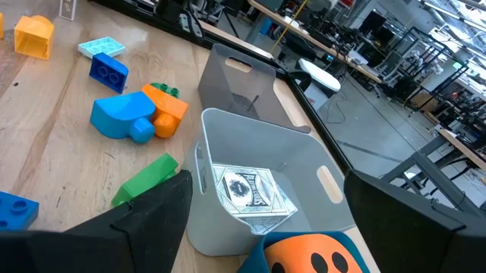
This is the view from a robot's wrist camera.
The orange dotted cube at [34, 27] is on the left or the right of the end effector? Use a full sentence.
For alignment with the orange dotted cube at [34, 27], the direction of travel is left.
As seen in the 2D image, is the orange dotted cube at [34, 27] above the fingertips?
Yes.
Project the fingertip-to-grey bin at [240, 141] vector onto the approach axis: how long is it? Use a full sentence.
The fingertips would come level with the grey bin at [240, 141] after a forward move of 8.0 inches.
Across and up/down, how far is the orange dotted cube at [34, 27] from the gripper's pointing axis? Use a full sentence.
The sideways and vertical offset from the gripper's axis to the orange dotted cube at [34, 27] is 10.3 inches left and 3.0 inches up.
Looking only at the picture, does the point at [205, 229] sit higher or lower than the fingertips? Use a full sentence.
The point at [205, 229] is lower in the picture.
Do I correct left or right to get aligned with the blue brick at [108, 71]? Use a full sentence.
The blue brick at [108, 71] is positioned to the gripper's left.
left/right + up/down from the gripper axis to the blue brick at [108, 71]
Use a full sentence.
To center the blue brick at [108, 71] on the tool axis, the gripper moves 7.4 inches left and 1.0 inches up.
